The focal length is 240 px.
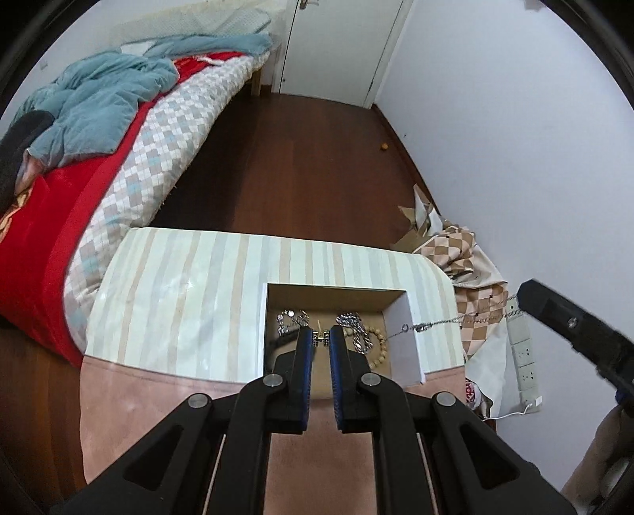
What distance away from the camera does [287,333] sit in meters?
0.285

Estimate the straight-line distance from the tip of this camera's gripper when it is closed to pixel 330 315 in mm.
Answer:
199

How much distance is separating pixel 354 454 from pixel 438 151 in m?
1.374

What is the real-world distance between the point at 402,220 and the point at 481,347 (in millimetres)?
724

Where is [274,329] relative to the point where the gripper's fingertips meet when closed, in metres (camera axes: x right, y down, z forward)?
(-0.057, 0.043, 0.169)

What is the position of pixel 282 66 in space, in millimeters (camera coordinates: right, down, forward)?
(-307, -1695, 1496)

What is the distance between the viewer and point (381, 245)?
3.409 ft

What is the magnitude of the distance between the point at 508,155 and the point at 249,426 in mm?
1077

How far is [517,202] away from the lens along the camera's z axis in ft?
2.123

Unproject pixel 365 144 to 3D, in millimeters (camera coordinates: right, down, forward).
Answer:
(316, -851, 1486)

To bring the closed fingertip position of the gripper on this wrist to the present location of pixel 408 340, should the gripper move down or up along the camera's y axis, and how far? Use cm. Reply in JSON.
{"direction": "down", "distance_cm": 5.3}

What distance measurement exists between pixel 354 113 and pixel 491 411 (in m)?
2.179

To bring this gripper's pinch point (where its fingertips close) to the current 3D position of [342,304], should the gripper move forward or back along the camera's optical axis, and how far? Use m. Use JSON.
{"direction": "forward", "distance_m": 0.182}

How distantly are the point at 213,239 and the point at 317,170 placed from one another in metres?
0.990

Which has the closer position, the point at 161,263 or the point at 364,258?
the point at 161,263

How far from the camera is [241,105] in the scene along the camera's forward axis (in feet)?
4.830

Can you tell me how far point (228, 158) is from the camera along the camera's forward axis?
1112 mm

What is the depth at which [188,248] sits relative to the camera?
33.1 centimetres

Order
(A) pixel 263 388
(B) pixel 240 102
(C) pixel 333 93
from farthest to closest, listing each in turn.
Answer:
(C) pixel 333 93 > (B) pixel 240 102 > (A) pixel 263 388

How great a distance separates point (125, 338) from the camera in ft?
0.786

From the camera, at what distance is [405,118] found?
1.406 metres

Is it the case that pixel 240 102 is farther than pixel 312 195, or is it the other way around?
pixel 240 102

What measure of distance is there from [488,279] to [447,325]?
1.539 ft

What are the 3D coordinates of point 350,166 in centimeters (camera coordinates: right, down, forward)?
(17.7, -58.1, 129.2)

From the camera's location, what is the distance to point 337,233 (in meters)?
1.010

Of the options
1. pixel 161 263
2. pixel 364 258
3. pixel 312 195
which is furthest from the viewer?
pixel 312 195

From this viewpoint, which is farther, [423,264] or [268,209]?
[268,209]
